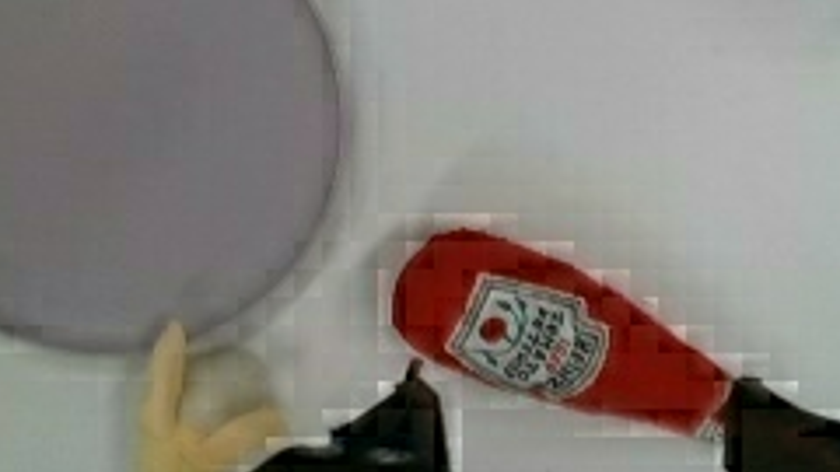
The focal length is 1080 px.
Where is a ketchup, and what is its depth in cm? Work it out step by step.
Pixel: (505, 316)
Opposite edges: (541, 395), (587, 275)
Apparent size = √((587 − 541)² + (395 − 275)²) = 129 px
Physical size ≈ 6.5 cm
Distance = focal length × physical size ÷ apparent size = 1080 × 6.5 ÷ 129 = 54.4 cm
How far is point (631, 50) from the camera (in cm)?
57.1
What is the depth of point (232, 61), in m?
0.556
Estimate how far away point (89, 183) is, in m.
0.549
